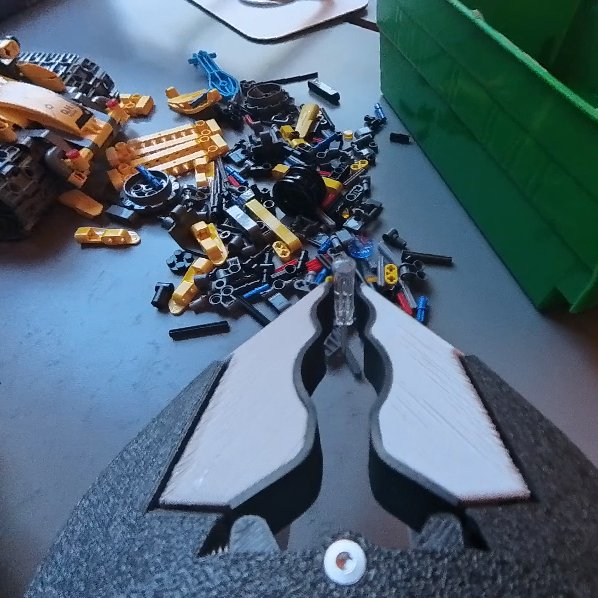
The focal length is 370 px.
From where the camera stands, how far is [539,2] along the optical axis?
0.320m

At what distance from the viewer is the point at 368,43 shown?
0.423m

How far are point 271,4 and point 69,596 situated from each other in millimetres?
591

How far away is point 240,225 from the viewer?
24.5 centimetres

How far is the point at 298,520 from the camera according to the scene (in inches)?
5.91

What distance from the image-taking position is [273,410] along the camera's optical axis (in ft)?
0.264

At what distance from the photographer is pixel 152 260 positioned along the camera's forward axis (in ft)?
0.833

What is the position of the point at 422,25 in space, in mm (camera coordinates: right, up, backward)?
(81, 172, -241)

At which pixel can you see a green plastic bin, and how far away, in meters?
(576,131), 0.137 meters

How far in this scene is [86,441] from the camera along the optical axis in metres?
0.185

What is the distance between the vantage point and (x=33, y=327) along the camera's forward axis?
0.232 metres

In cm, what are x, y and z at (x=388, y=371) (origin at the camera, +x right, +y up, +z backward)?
(2.3, -1.9, -9.1)
